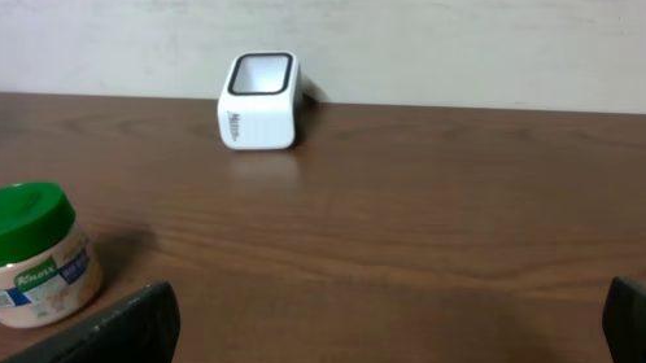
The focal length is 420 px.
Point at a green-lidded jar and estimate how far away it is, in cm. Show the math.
Position in the image: (36, 262)
Edge pixels: (8, 187), (52, 321)
Size in pixels = √((52 - 8)² + (321 - 187)²) = 141 px
Actual size ≈ 9.8 cm
Distance = focal length × actual size / size in pixels = 420 × 9.8 / 141 = 29.2 cm
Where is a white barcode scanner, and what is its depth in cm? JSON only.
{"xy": [258, 101], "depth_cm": 47.7}
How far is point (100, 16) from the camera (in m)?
0.60
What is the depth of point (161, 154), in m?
0.50
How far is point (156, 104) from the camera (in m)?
0.63
